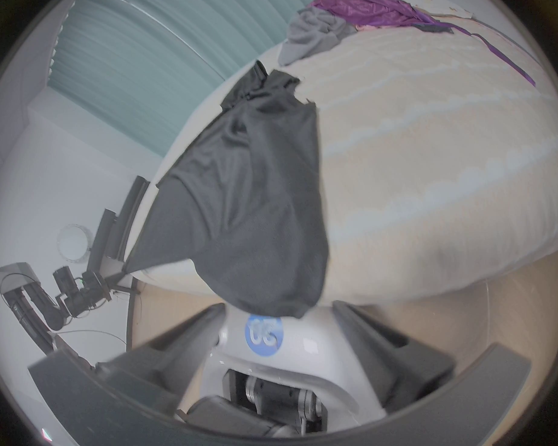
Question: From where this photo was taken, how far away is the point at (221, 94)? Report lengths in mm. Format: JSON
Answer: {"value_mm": 628}

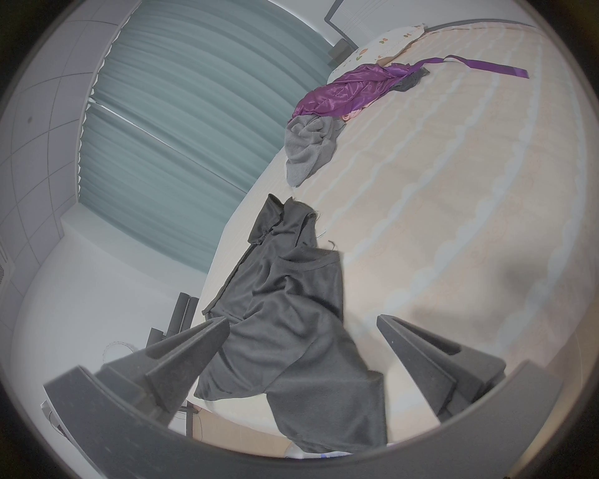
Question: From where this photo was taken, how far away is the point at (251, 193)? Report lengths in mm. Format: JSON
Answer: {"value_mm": 1108}

